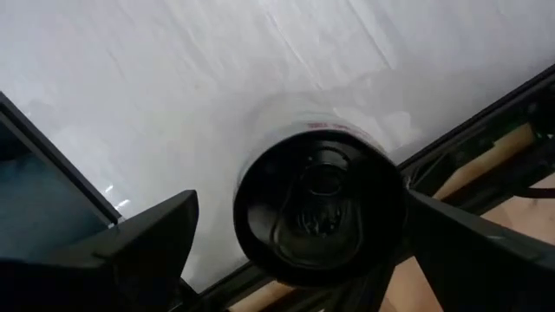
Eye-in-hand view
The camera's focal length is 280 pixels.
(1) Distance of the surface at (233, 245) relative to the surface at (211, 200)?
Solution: 51 mm
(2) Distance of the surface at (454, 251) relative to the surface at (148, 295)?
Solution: 86 mm
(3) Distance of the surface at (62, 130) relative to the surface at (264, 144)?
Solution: 175 mm
